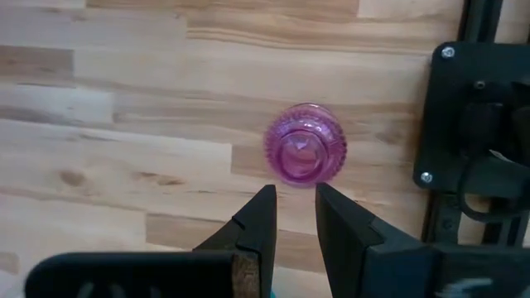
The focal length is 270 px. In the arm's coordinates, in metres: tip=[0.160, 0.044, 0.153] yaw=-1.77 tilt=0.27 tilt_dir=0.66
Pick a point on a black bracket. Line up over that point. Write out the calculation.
Black bracket: at (472, 124)
Where the gripper would land: (315, 138)
Gap right in the picture ≈ 0.118 m
Gap up in the picture ≈ 0.021 m
Picture right, in the arm's axes = (cos(yaw), sin(yaw)) = (cos(-1.77), sin(-1.77)) = (-0.198, -0.980)
Picture up, in the arm's axes = (-sin(yaw), cos(yaw)) = (0.980, -0.198)
Move = gap right · picture right + gap up · picture up = 0.118 · (-0.198, -0.980) + 0.021 · (0.980, -0.198) = (-0.003, -0.120) m
New position = tip + move = (0.160, 0.044) + (-0.003, -0.120) = (0.157, -0.076) m
Distance to move = √((-0.003)² + (-0.120)²) = 0.120 m
Lined up before the move (within 0.02 m)? 0.120 ≥ 0.02, so no
